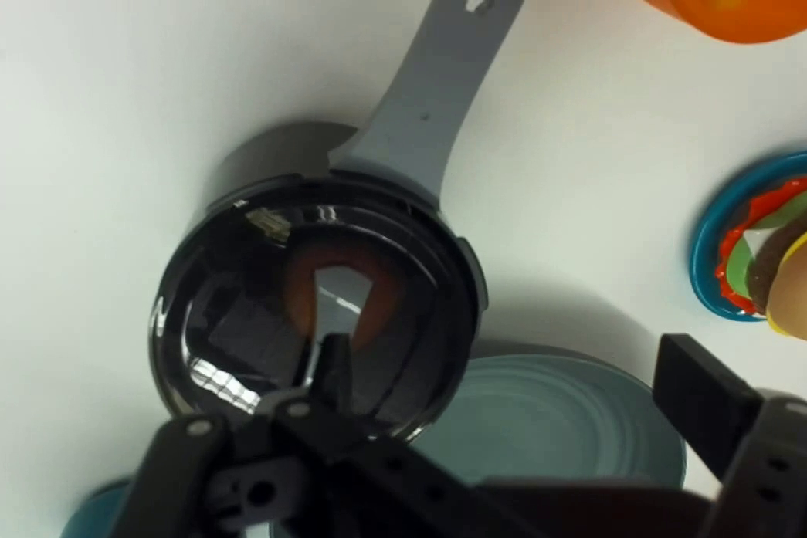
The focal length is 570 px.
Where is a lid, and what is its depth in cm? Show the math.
Location: (301, 240)
Opposite edges: (159, 293), (477, 316)
Apparent size = √((477 - 159)² + (316 - 293)²) = 319 px
Actual size ≈ 11.0 cm
Distance from the camera = focal length · actual size / apparent size = 570 · 11.0 / 319 = 19.7 cm
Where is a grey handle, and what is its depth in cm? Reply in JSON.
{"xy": [398, 151], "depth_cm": 18.5}
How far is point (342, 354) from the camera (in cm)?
14.2
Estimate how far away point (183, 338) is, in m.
0.196
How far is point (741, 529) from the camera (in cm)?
7.5
